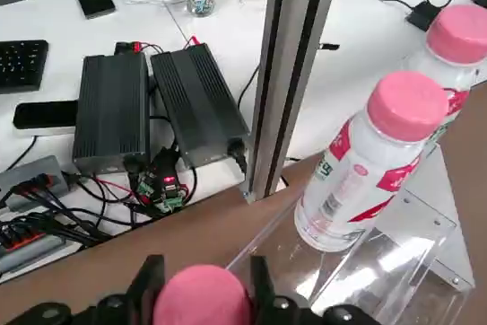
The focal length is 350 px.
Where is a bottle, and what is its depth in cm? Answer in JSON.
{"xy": [465, 31], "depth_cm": 21.6}
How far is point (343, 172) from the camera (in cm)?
22.9
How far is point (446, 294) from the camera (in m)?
0.479
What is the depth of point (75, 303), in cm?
49.4
